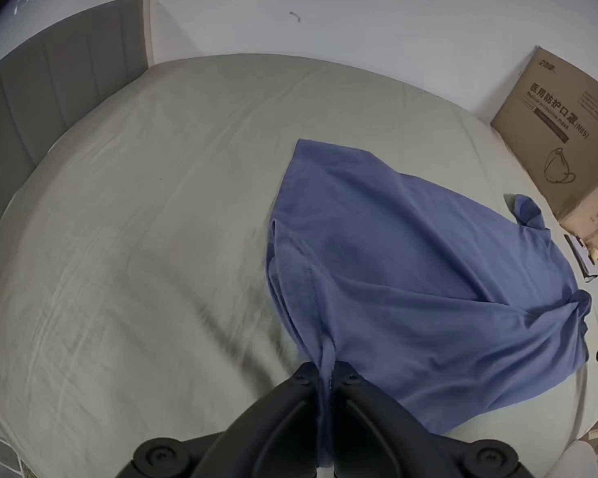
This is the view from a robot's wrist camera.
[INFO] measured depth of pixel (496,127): 70.4 centimetres.
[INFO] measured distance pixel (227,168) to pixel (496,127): 113.2 centimetres.
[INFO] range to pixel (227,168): 28.7 centimetres.
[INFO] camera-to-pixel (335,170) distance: 28.2 centimetres.
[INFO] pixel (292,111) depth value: 39.7 centimetres.
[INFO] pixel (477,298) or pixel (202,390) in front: Pixel (202,390).
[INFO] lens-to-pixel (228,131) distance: 33.8 centimetres.
